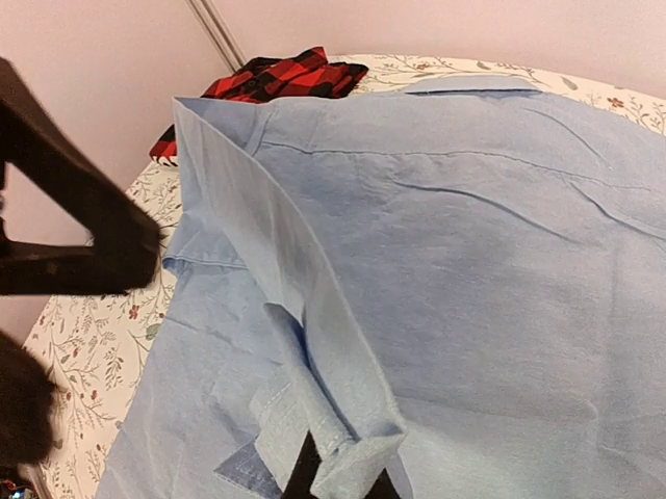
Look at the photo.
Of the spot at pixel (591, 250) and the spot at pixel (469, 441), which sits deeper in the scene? The spot at pixel (591, 250)
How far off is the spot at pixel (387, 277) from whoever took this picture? ~10 inches
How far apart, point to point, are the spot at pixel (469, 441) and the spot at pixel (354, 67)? ~17 inches
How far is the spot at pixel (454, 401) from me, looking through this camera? ~8 inches
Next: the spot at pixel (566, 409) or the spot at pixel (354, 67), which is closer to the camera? The spot at pixel (566, 409)
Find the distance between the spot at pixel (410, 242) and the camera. ~11 inches
